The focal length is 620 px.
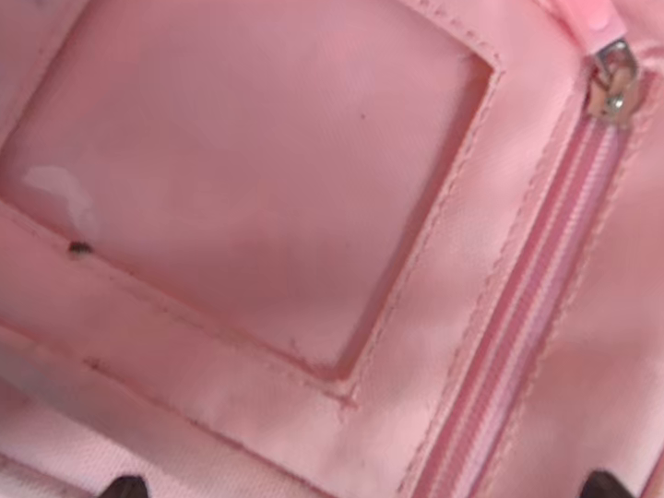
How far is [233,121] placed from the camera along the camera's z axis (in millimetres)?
114

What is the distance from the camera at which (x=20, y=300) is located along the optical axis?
10.6 centimetres

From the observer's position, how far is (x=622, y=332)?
129 mm

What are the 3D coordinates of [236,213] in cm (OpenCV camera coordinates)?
(-1.7, -0.7, 11.5)

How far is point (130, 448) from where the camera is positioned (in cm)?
10.8

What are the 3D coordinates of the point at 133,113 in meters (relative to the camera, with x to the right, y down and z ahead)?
(-0.035, -0.023, 0.110)

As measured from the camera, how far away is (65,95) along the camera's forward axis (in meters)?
0.107

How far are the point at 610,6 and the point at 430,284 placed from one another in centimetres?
6.5

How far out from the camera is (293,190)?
11.7 cm

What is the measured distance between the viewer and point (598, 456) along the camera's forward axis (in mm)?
129

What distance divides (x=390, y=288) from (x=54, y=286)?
5.9 cm

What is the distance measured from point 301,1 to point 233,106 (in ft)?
0.076

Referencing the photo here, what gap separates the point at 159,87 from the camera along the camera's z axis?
0.365 ft

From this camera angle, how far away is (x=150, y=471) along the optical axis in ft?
0.367

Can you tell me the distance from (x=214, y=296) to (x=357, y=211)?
0.099 feet

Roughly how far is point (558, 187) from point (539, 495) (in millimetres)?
57

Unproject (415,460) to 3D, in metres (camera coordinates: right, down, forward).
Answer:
(0.016, 0.036, 0.122)

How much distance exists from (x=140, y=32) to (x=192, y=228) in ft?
0.113
